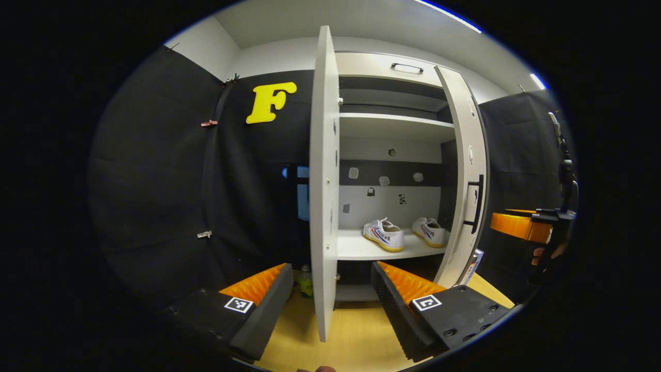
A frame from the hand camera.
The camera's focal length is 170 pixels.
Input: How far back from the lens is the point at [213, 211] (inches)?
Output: About 29.2 in.
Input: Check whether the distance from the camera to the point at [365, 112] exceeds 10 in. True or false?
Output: True.
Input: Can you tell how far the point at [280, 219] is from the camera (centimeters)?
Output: About 84.4 cm.
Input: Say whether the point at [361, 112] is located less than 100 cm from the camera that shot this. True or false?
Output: True.
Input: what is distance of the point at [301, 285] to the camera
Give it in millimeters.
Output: About 600 mm.
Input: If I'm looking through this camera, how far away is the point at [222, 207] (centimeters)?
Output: About 77.7 cm.
